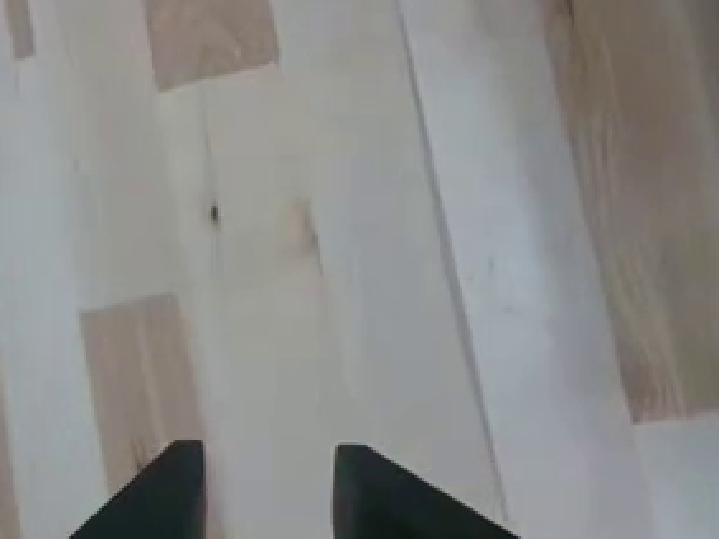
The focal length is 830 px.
camera depth of the spot at pixel (501, 303) ... 28.9 cm
camera depth of the spot at pixel (59, 280) ... 28.8 cm
camera depth of the spot at pixel (456, 75) ... 30.0 cm
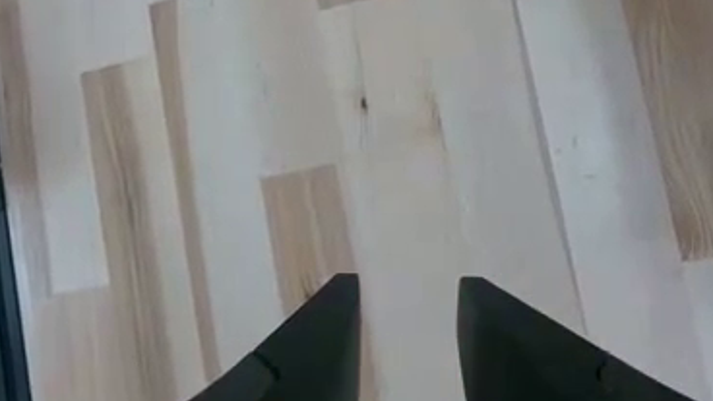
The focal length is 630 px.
camera depth of the spot at pixel (279, 22) ... 30.4 cm
camera depth of the spot at pixel (549, 202) ... 27.6 cm
camera depth of the spot at pixel (229, 28) ... 30.8 cm
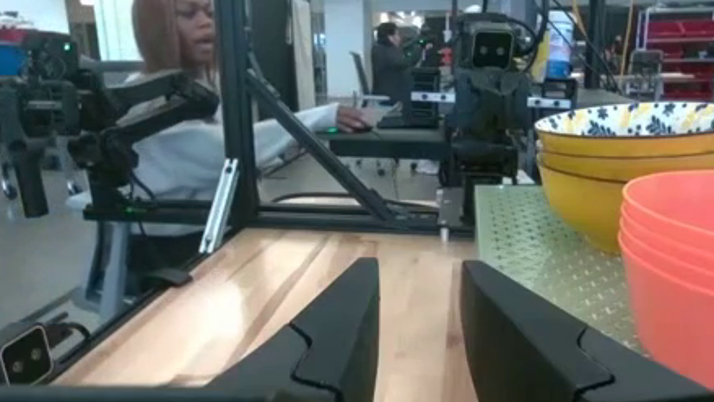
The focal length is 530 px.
camera depth of the spot at pixel (578, 39) ... 178.7 cm
camera depth of the spot at pixel (140, 318) ... 54.5 cm
camera depth of the spot at pixel (474, 280) ... 9.5 cm
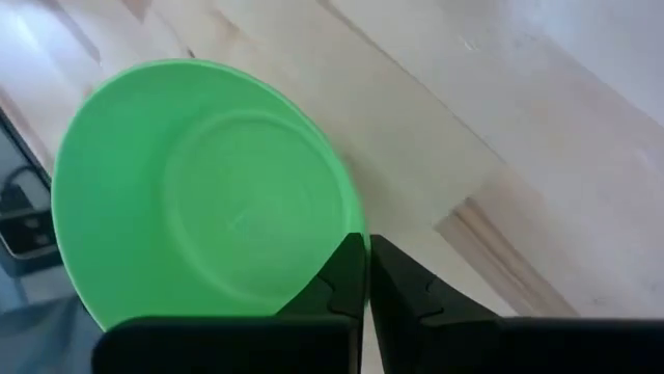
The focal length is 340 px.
camera depth of the spot at pixel (353, 155) ... 17.2 cm
camera depth of the spot at pixel (86, 263) ... 13.2 cm
camera depth of the spot at pixel (554, 141) ... 13.3 cm
